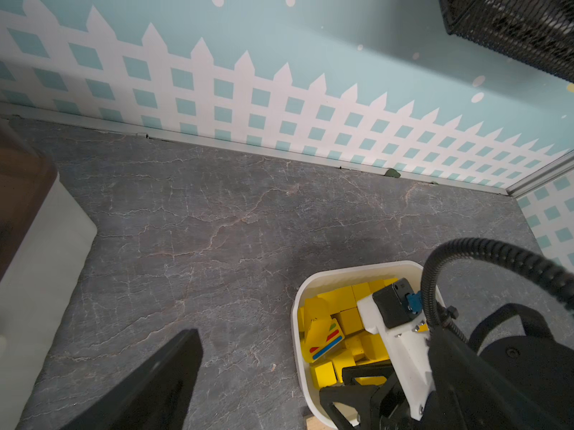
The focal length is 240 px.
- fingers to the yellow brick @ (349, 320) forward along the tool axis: 18.4 centimeters
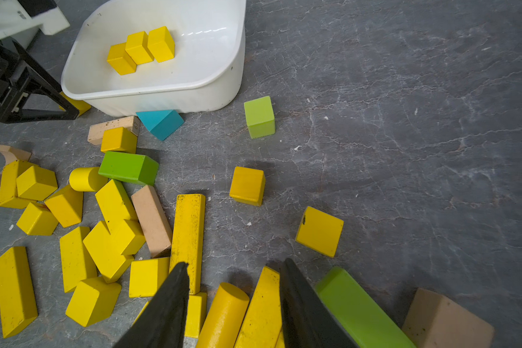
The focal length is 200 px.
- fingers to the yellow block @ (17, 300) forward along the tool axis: 7.6 centimeters
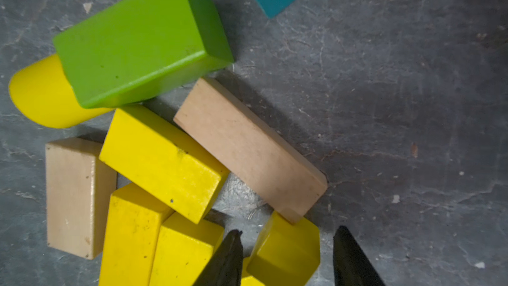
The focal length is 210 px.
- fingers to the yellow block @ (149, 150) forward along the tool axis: 2.5 centimeters
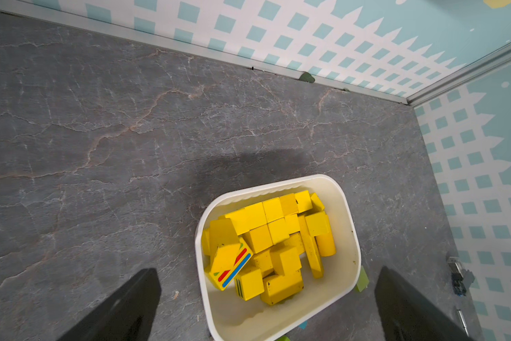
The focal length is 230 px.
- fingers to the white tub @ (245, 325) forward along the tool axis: 10.3 centimeters
